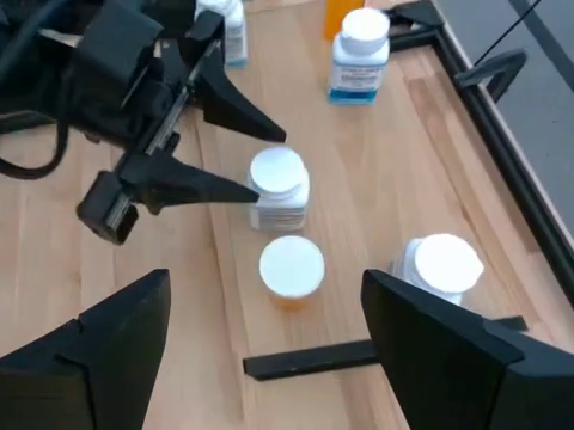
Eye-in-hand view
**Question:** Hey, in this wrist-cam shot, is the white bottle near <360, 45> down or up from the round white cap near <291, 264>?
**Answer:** up

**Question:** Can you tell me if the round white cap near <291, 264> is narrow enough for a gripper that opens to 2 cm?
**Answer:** no

